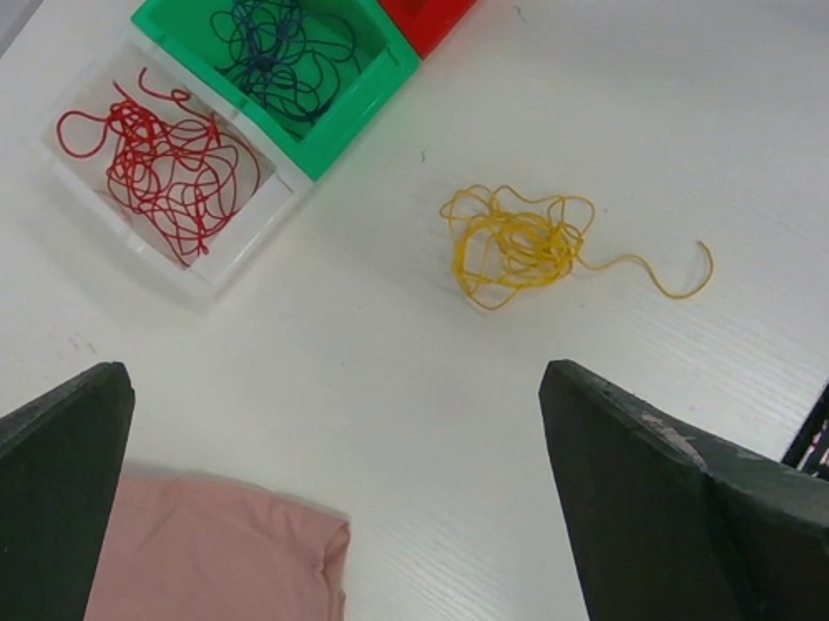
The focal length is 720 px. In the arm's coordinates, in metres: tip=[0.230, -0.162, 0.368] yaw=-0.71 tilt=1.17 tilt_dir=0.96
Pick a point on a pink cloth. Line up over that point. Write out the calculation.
Pink cloth: pixel (216, 598)
Spot straight below the gripper: (468, 445)
Offset right in the picture ≈ -0.173 m
Offset up in the picture ≈ -0.098 m
Picture right, in the arm's axes = (cos(yaw), sin(yaw)) = (cos(-0.71), sin(-0.71)) = (0.758, -0.652)
Picture up, in the arm's axes = (-sin(yaw), cos(yaw)) = (0.652, 0.758)
Move = offset right × picture right + offset up × picture up = -0.173 × (0.758, -0.652) + (-0.098) × (0.652, 0.758) = (-0.195, 0.039) m
Goal = tip + move = (0.230, -0.162) + (-0.195, 0.039) = (0.035, -0.123) m
Length of the move = √((-0.195)² + 0.039²) = 0.199 m
Lined up before moving (within 0.02 m)? 0.199 ≥ 0.02, so no
